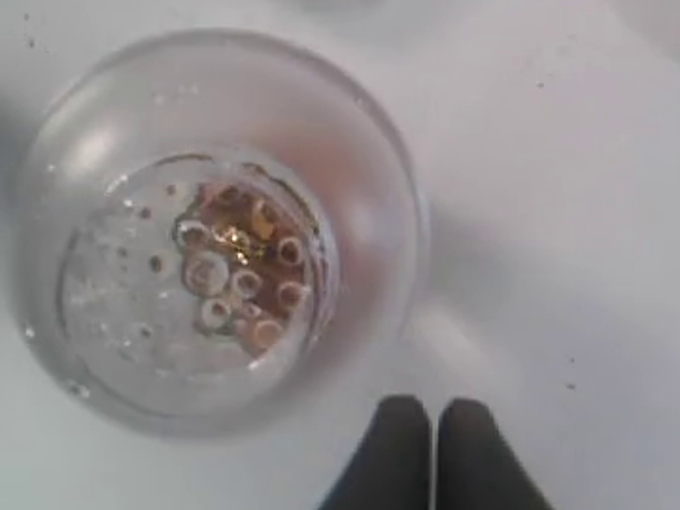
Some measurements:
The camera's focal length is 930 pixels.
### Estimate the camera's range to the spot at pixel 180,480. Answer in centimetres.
36.1

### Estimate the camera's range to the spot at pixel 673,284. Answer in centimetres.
34.1

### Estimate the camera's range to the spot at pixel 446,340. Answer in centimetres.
35.2

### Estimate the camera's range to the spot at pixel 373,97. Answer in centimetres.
36.1

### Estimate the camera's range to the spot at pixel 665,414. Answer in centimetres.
33.9

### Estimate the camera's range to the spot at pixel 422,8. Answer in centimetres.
36.0

